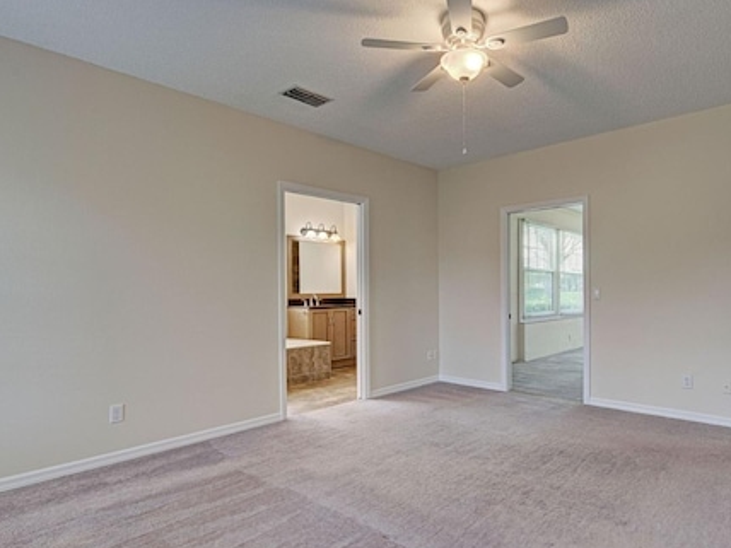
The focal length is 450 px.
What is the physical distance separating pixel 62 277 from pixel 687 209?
4.88 metres

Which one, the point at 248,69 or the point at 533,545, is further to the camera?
the point at 248,69

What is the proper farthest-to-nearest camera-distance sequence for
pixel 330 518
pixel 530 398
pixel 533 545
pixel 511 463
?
pixel 530 398 → pixel 511 463 → pixel 330 518 → pixel 533 545

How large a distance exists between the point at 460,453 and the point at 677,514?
1.44 metres

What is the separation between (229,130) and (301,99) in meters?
0.69

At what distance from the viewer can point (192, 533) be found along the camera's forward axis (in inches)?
91.3

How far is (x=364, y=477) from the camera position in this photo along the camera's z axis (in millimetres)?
2854

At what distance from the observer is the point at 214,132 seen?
400 centimetres

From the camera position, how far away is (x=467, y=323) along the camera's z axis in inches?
216

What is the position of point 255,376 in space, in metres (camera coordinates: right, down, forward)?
(-0.93, 0.92, 4.14)

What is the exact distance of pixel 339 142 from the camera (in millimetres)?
4836

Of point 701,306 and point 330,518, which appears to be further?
point 701,306

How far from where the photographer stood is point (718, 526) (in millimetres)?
1915

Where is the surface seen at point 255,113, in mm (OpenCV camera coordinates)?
(-895, -1363, 4203)

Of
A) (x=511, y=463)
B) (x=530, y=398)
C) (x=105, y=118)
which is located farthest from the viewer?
(x=530, y=398)

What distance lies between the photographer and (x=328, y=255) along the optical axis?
27.4 ft

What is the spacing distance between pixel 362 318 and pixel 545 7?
336 cm

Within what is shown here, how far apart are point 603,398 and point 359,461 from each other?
2.63 metres

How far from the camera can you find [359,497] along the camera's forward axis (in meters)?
2.57

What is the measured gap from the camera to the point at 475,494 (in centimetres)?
249

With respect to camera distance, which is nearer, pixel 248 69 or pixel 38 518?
pixel 38 518

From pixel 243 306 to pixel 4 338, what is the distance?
4.99 ft

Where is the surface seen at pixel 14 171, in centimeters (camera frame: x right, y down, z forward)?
(-209, -60, 319)
